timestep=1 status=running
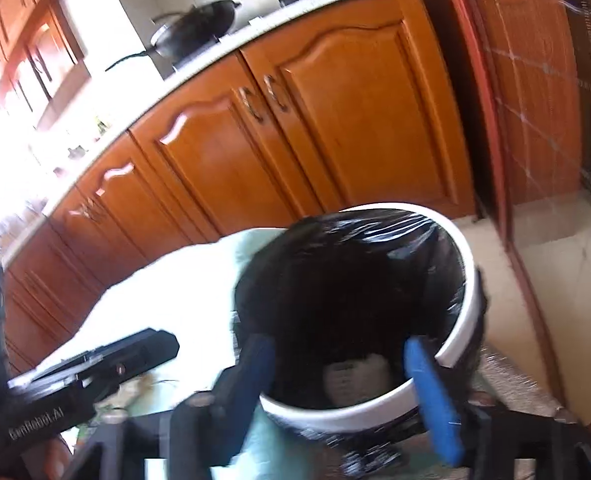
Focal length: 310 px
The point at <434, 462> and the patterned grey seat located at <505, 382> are 6.5 inches apart.
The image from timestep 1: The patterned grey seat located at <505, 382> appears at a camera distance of 13.4 inches.
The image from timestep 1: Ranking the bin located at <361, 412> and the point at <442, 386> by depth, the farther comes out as the bin located at <361, 412>.
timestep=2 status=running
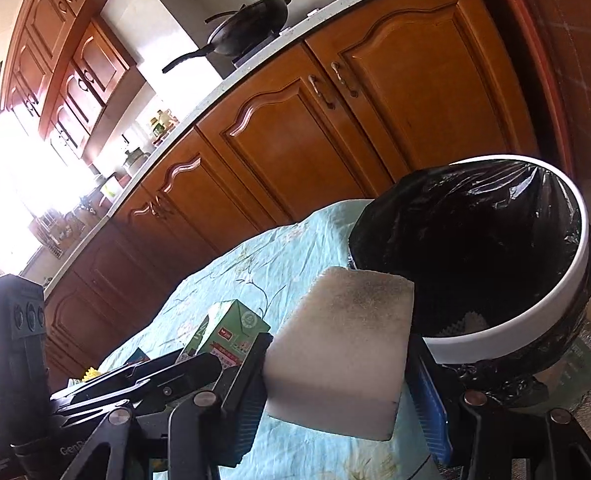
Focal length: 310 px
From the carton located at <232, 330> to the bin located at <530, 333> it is 7.0 inches.
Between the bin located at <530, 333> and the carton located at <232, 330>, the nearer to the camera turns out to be the bin.
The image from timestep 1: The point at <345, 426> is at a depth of 6.1 inches.
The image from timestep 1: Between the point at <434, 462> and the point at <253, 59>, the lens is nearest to the point at <434, 462>.
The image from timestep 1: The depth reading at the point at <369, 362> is 12.5 inches.
